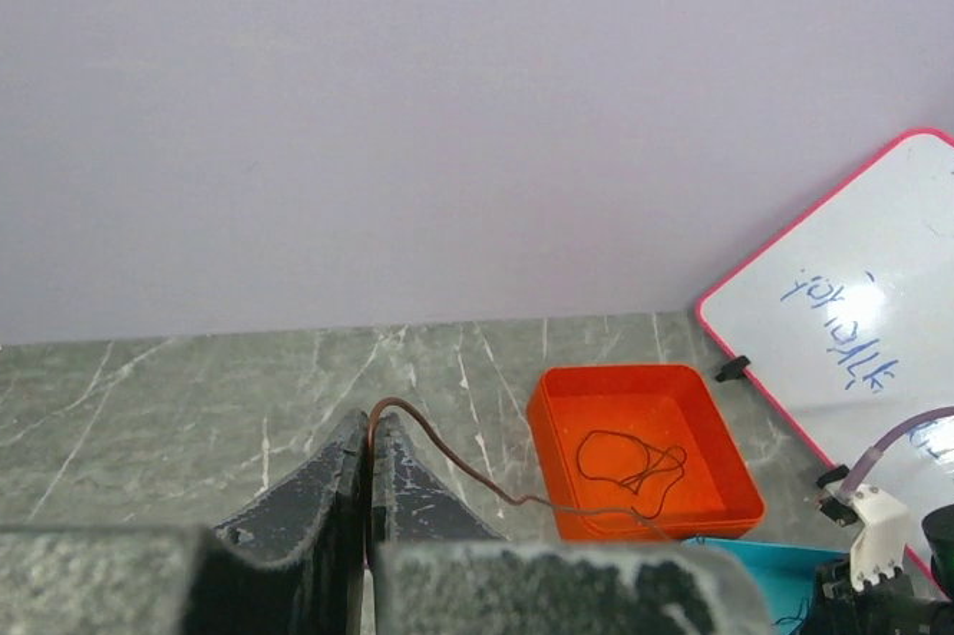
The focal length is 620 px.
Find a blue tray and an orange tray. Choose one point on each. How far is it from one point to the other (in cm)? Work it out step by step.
Blue tray: at (779, 565), depth ~ 58.3 cm
Orange tray: at (649, 402), depth ~ 70.7 cm
Gap across the image ~ 16.4 cm
Depth gap = 70.7 - 58.3 = 12.4 cm
Distance = sqrt(gap across the image**2 + depth gap**2) = sqrt(16.4**2 + 12.4**2) = 20.6 cm
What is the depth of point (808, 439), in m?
0.661
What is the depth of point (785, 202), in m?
0.700
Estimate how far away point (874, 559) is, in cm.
46.1
